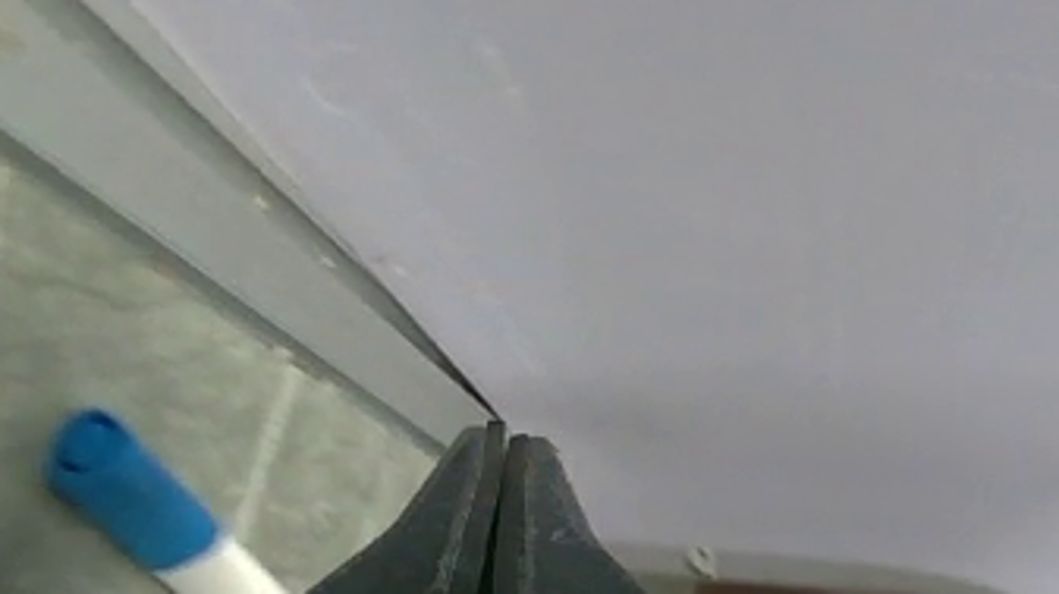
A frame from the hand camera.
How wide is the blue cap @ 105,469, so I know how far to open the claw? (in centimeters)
My estimate is 1.2 centimeters.
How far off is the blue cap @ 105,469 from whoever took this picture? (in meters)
0.171 meters or so.
